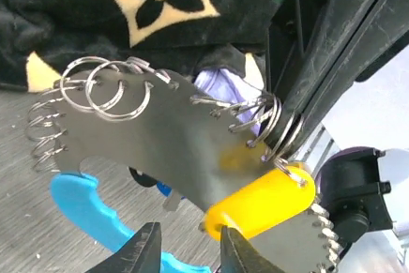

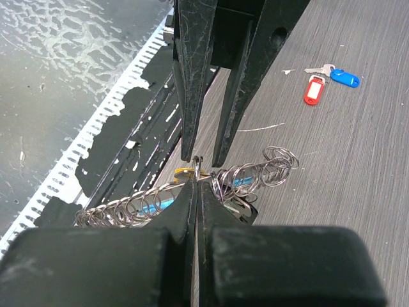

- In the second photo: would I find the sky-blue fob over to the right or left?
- Right
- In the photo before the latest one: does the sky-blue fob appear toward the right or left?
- Left
